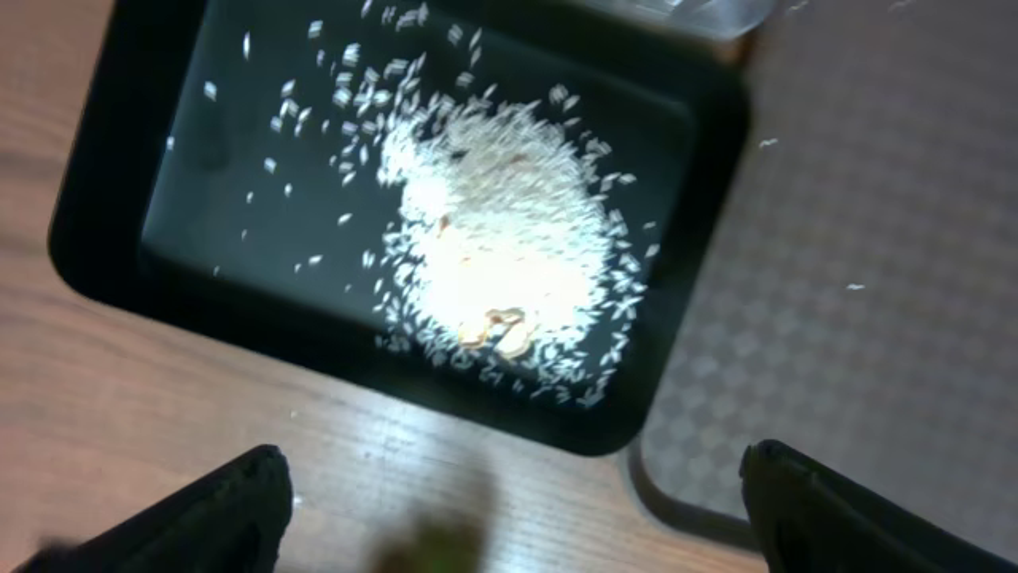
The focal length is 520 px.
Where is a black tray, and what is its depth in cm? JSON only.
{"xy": [143, 239], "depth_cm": 25.6}
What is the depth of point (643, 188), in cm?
26.5
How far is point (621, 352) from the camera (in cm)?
27.2
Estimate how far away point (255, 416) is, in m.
0.271
